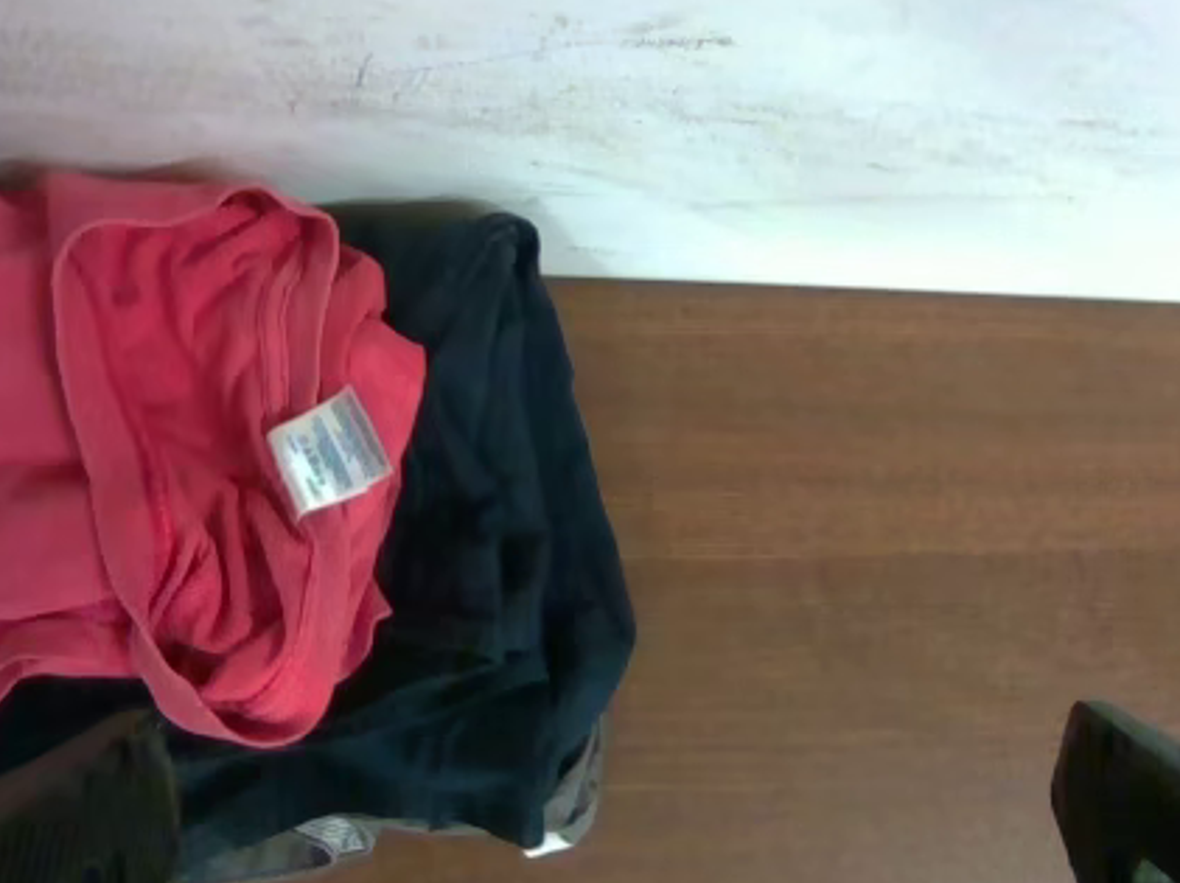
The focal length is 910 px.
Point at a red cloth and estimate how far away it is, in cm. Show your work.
Location: (68, 334)
Edges: (77, 673), (108, 180)
Apparent span = √((108 - 77)² + (673 - 180)²) = 494 px
Physical span ≈ 17.0 cm
Depth = focal length × physical span / apparent span = 910 × 17.0 / 494 = 31.3 cm
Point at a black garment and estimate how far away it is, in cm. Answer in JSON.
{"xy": [441, 749], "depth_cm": 31.7}
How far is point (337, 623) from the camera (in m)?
0.307
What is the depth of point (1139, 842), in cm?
8.1
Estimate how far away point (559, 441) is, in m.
0.384
